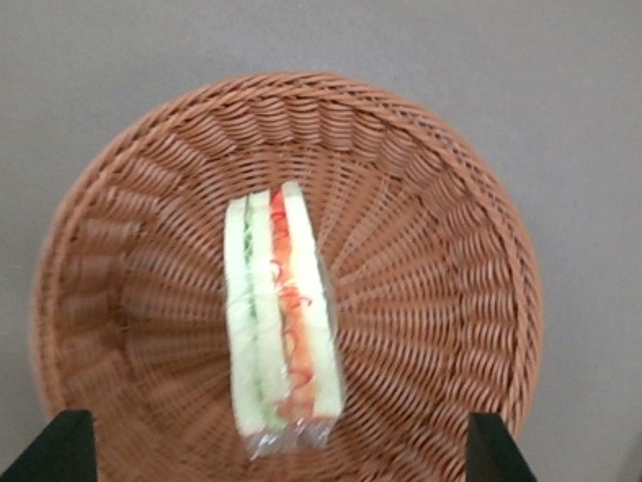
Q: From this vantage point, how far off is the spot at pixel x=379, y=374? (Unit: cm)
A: 40.8 centimeters
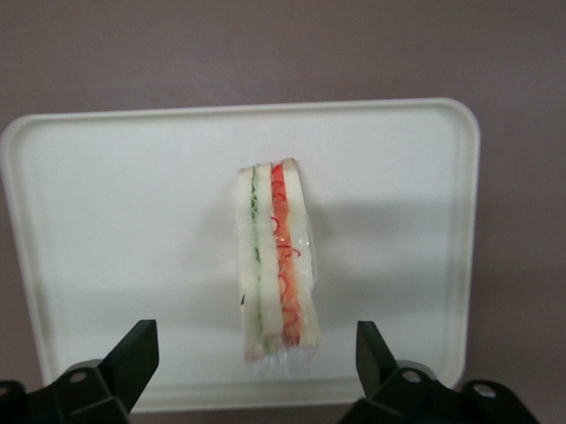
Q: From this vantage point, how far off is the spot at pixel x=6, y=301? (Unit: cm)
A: 30.5 centimeters
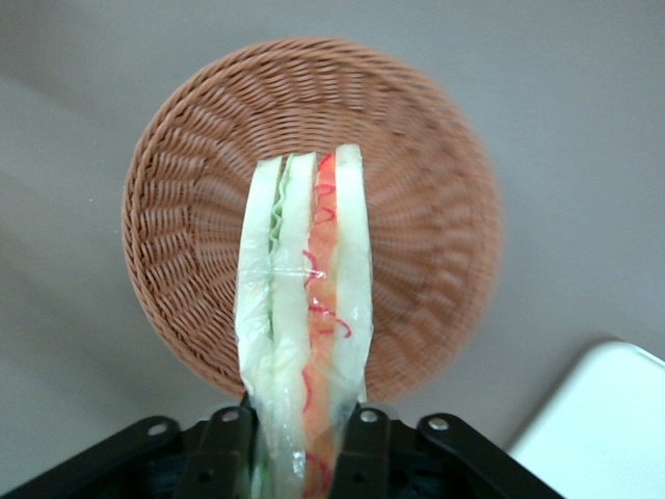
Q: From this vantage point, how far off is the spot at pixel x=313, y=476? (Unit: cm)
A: 11.3 centimeters
